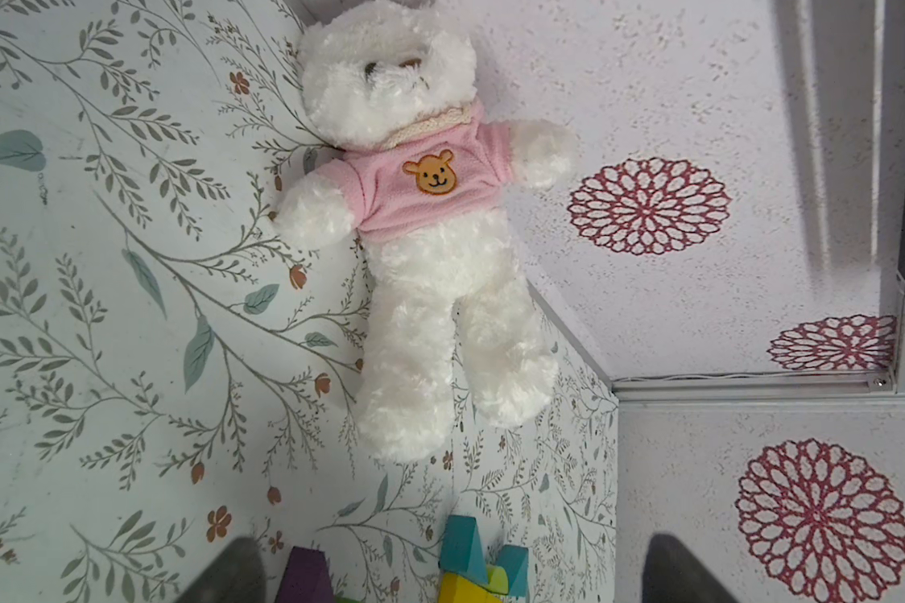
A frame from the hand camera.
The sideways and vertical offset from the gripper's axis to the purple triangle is 9.3 centimeters left and 22.5 centimeters down.
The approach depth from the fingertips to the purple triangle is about 13.6 centimeters.
